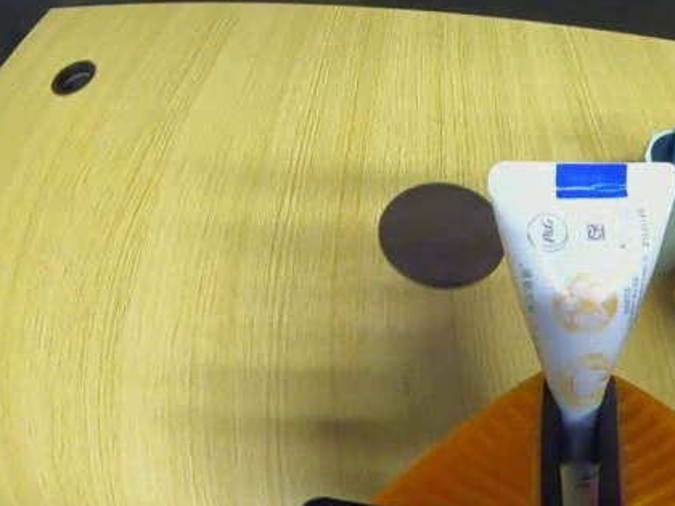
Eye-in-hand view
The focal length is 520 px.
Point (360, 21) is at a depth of 23 in.
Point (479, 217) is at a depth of 17 in.
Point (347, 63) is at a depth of 21 in.
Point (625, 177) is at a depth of 4 in.
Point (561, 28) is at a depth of 22 in.
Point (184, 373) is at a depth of 15 in.
